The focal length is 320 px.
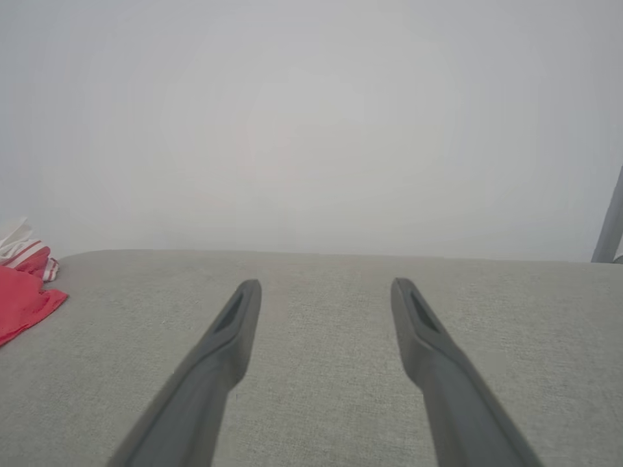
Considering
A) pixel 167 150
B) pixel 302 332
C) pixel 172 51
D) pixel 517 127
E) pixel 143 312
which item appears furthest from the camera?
pixel 167 150

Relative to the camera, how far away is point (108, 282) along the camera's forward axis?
461 mm

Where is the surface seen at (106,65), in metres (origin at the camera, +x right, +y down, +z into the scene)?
(-0.379, -0.310, 0.586)

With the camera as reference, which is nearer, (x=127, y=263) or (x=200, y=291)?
(x=200, y=291)

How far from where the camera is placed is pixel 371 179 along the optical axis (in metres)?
0.560

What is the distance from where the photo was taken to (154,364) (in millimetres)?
299

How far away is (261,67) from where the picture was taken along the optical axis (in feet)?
1.705

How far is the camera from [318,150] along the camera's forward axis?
0.559 meters

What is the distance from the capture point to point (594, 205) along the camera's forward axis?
0.488 meters

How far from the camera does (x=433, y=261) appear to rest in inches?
16.24

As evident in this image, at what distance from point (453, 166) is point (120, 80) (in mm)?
616

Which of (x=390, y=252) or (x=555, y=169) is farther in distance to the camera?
(x=390, y=252)

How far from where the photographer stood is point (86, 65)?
0.596 metres

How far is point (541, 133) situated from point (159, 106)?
2.118 ft

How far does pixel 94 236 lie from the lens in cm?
80.6

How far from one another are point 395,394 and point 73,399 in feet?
0.899

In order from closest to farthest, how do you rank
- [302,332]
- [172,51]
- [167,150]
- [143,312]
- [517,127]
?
[302,332] → [143,312] → [517,127] → [172,51] → [167,150]

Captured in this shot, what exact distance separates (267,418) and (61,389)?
0.664 ft

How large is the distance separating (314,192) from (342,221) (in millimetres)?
78

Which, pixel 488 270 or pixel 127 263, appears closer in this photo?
pixel 488 270

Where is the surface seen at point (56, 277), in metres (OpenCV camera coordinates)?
(-0.409, 0.072, 0.514)

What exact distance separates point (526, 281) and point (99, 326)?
48.1 centimetres

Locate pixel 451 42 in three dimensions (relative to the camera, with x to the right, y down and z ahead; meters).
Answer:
(0.197, -0.270, 0.441)
